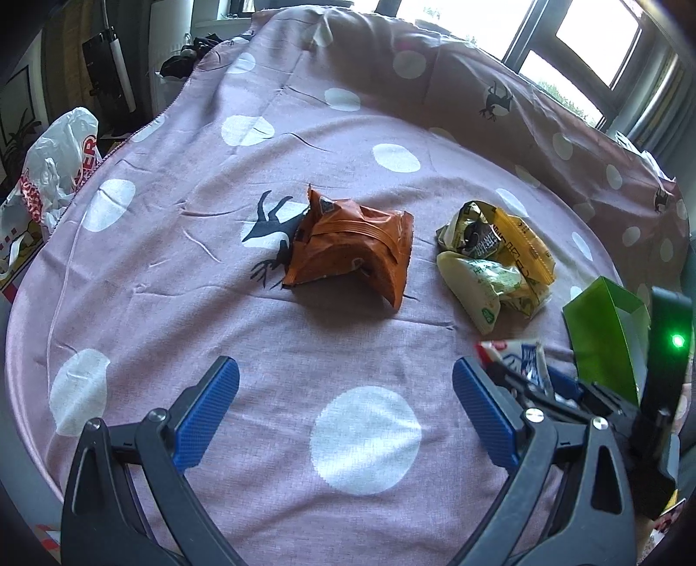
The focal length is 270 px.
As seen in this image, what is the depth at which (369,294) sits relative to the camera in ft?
0.65

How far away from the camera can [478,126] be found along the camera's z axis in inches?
16.90

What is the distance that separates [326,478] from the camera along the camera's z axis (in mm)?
120

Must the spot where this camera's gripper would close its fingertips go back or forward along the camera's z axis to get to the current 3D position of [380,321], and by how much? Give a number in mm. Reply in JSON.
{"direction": "forward", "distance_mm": 58}

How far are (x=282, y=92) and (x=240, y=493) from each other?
18.27 inches

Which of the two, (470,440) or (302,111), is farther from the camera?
(302,111)

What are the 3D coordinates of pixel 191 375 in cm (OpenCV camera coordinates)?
(-9.3, 5.4, 13.1)

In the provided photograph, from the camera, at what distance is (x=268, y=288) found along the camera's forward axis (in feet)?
0.59

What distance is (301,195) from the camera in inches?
9.32

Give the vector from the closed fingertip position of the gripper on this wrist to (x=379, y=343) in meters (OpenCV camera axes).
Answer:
(0.021, 0.006, 0.049)

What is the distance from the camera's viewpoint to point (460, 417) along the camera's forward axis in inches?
6.28

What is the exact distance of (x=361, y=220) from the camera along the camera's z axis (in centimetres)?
17.2

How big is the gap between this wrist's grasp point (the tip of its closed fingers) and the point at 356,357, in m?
0.04

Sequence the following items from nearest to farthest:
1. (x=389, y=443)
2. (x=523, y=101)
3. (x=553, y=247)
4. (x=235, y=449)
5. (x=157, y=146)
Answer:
(x=235, y=449), (x=389, y=443), (x=157, y=146), (x=553, y=247), (x=523, y=101)

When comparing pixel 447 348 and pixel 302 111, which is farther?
pixel 302 111

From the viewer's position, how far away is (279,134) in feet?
0.91

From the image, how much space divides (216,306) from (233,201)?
10.4 centimetres

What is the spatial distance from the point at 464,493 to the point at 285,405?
0.441ft

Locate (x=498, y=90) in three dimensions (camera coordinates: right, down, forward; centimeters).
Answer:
(31.4, -40.6, 38.3)

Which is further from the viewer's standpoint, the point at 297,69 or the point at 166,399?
the point at 297,69

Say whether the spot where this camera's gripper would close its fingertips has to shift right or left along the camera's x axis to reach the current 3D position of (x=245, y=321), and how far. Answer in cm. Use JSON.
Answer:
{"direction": "left", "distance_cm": 6.7}

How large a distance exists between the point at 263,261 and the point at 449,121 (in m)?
0.48

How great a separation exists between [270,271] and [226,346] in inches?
2.43

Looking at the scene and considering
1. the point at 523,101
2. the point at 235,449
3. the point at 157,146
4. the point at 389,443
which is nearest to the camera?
the point at 235,449

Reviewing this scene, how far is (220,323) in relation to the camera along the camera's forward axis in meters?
0.15

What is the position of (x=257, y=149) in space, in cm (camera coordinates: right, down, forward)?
(-9.8, -14.5, 24.8)

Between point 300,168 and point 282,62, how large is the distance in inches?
10.78
